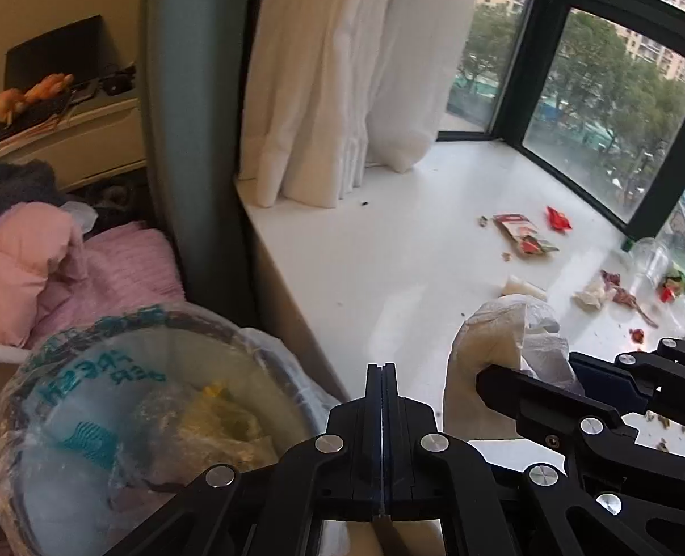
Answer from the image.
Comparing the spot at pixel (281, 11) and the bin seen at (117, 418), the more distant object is the spot at pixel (281, 11).
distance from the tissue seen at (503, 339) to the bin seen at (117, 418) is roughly 32.8 cm
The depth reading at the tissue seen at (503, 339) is 11.0 cm.
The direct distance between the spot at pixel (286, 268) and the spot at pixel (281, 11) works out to 36.8 cm.
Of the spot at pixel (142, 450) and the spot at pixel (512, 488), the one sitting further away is the spot at pixel (142, 450).
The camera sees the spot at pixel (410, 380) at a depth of 34.2 cm.
